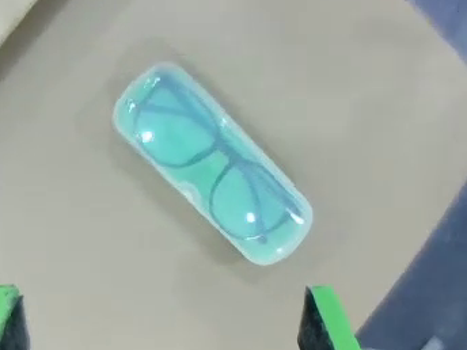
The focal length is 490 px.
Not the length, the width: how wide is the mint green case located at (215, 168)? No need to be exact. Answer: 6cm
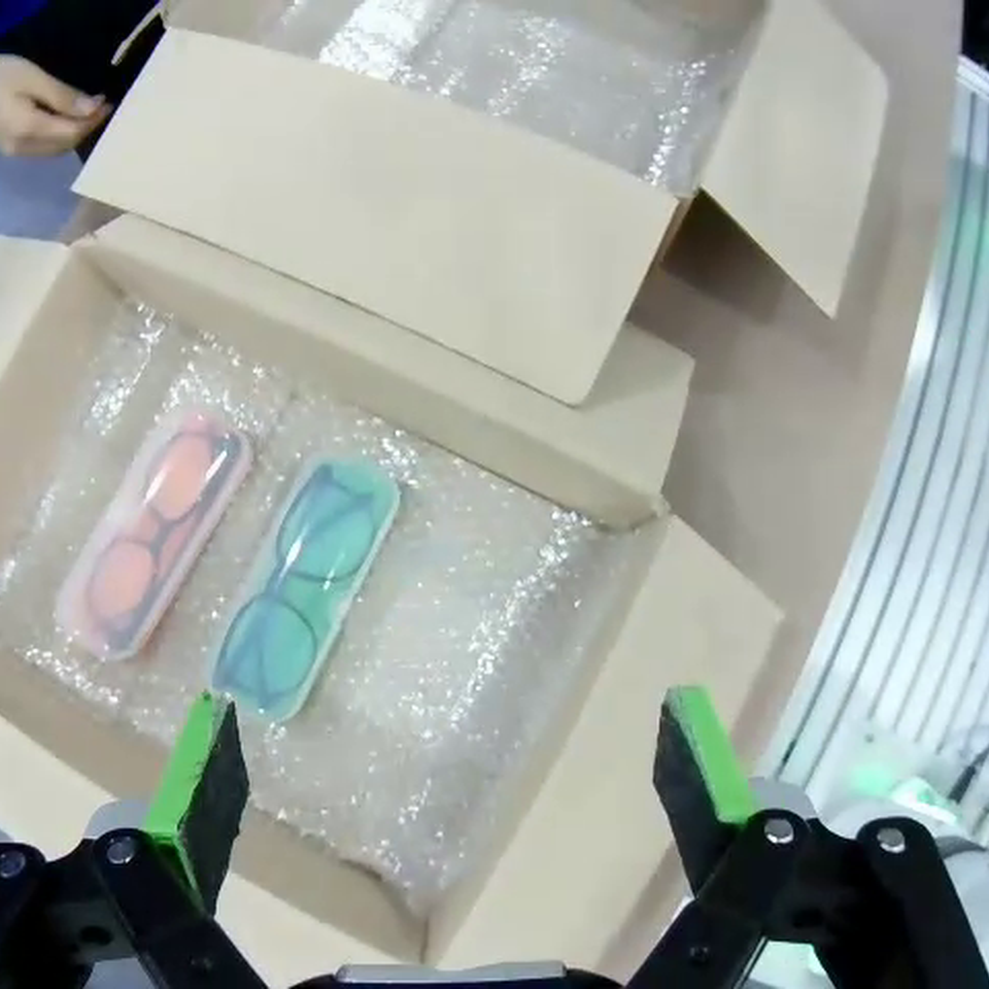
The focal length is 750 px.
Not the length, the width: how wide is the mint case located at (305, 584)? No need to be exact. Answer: 6cm
